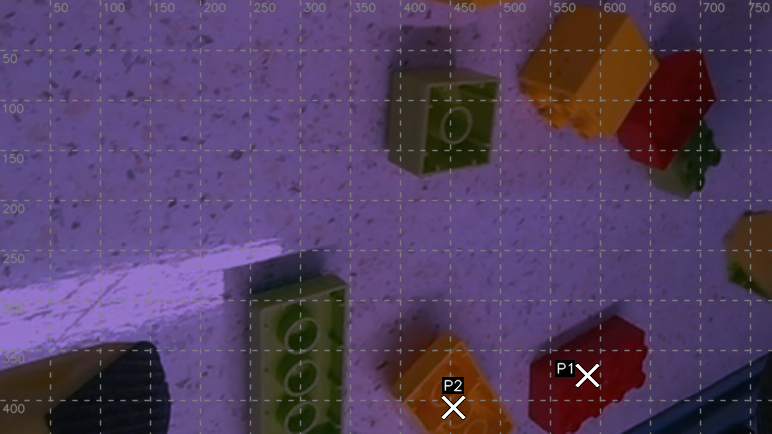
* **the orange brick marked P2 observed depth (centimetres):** 28
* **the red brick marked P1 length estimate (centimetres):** 7
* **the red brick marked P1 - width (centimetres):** 4
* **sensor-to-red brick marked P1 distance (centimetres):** 34
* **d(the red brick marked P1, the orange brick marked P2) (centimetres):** 9
